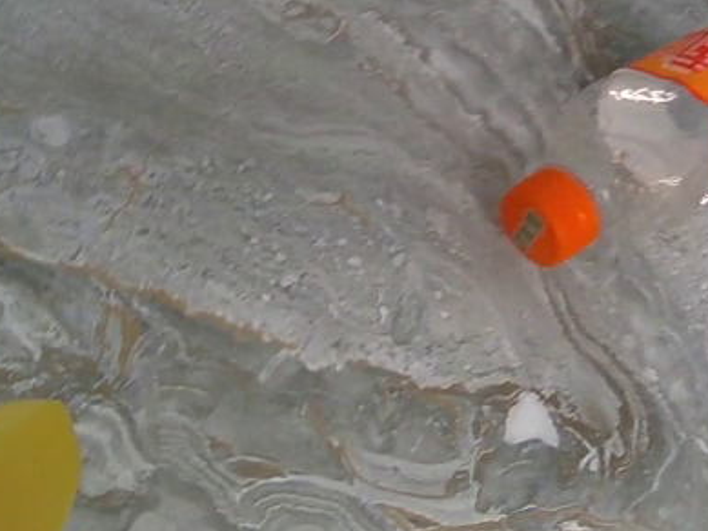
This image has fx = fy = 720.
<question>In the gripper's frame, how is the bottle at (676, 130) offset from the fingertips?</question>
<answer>3.4 in to the right, then 0.9 in down, then 6.5 in forward</answer>
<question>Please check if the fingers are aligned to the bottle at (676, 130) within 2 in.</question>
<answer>no</answer>
